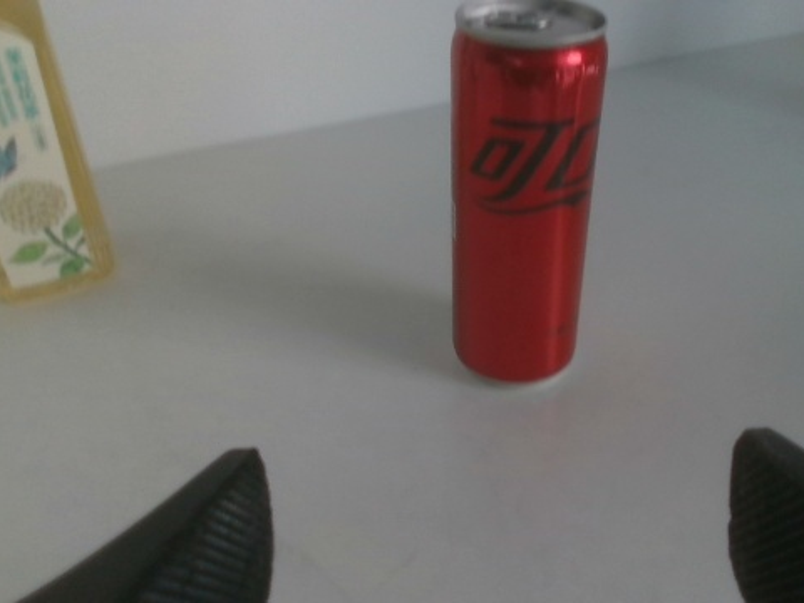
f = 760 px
**Question:** If the robot turned its wrist camera as little as possible so that the bottle at [15, 168] ended up dead centre, would it turn right or left?
**Answer:** left

**Question:** If you covered the right half of this photo with your hand, would most of the bottle at [15, 168] still be visible?
**Answer:** yes

